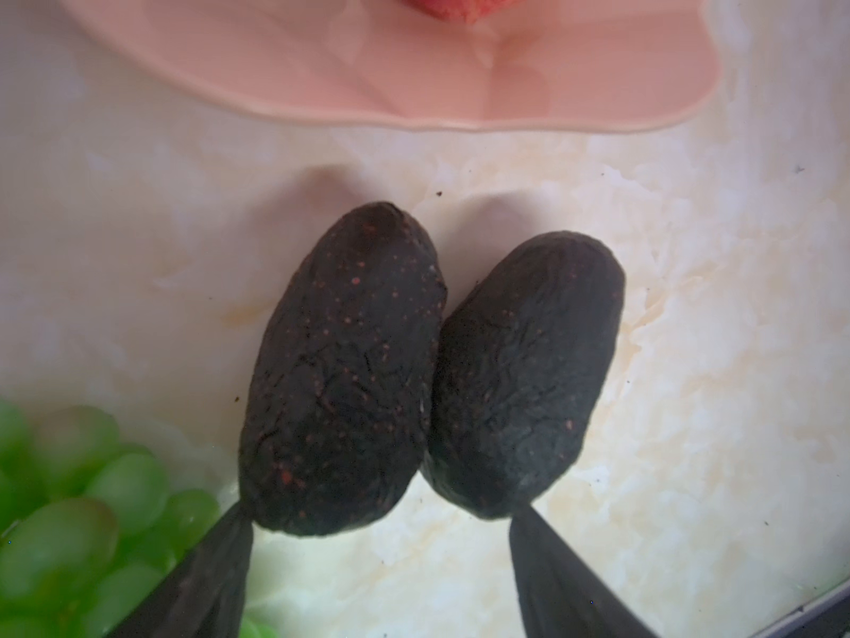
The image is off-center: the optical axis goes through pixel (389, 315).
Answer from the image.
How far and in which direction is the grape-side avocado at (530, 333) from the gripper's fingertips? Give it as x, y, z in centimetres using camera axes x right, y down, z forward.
4.4, -4.7, 0.7
